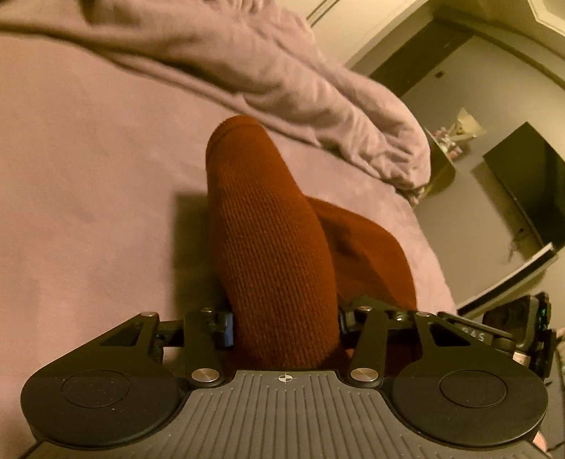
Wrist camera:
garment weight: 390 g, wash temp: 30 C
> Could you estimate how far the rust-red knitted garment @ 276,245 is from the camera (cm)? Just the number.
12.2
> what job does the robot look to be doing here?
handling or folding a garment
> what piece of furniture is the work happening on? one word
Bed
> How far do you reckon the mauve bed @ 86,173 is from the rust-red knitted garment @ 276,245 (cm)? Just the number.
17.7
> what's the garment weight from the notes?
390 g
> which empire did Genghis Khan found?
the Mongol Empire
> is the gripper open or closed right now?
It's partly open, with brown fabric between its fingers.
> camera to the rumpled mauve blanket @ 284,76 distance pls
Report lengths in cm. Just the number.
40.1
